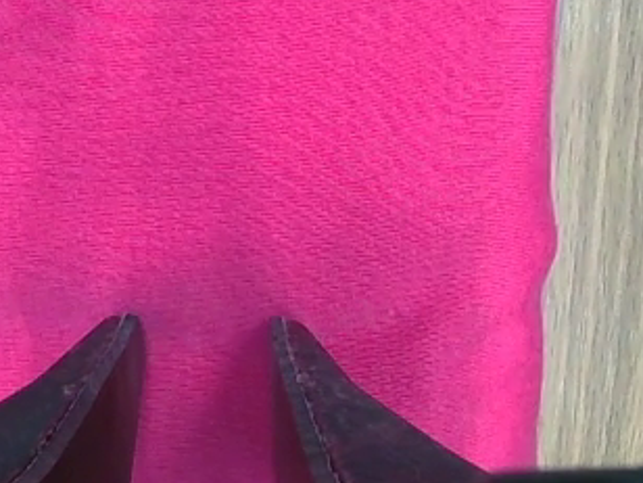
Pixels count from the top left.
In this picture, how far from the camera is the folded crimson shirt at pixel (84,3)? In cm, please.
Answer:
13.7 cm
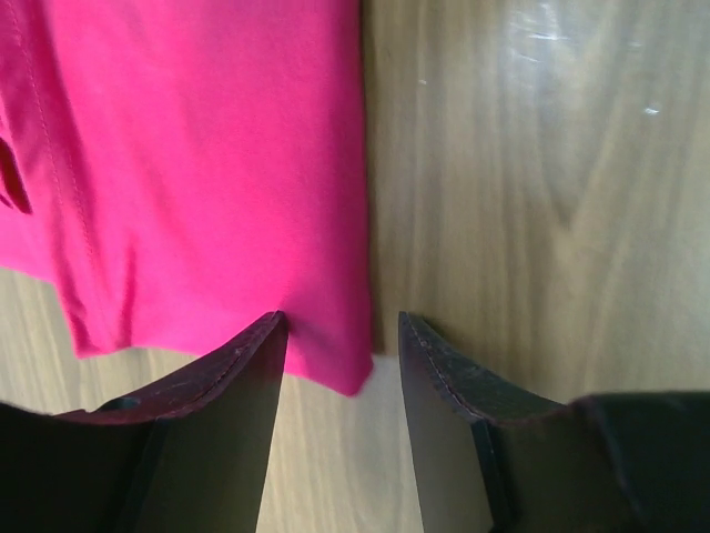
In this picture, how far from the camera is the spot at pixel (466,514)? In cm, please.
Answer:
7.0 cm
